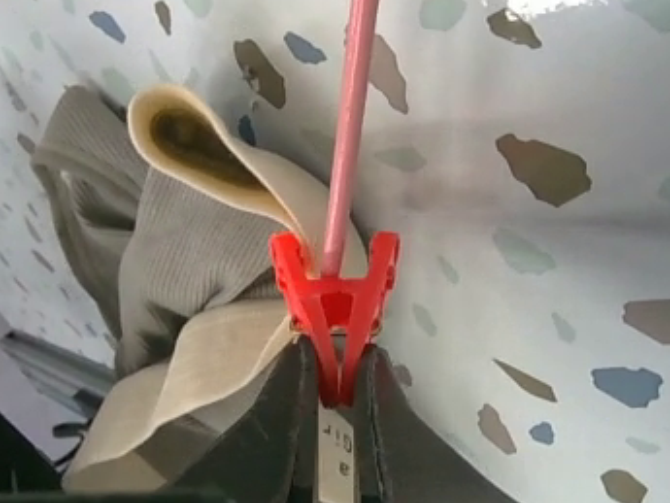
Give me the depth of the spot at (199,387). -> Depth: 8.2 in.
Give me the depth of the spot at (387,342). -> Depth: 9.1 in.
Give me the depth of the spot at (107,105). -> Depth: 10.3 in.
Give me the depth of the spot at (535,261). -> Depth: 6.5 in.
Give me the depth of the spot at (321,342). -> Depth: 5.7 in.
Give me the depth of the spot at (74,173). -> Depth: 9.9 in.
